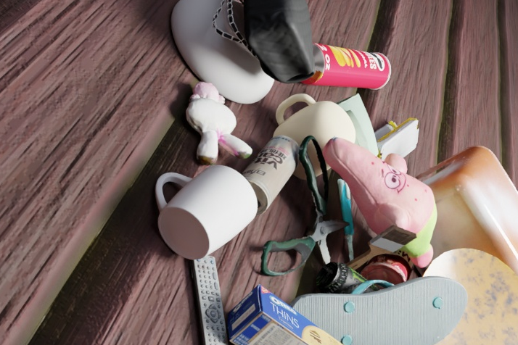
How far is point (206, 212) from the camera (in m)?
0.709
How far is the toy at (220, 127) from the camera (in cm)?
86.1
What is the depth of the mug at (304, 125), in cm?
98.0
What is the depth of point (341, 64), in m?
1.143
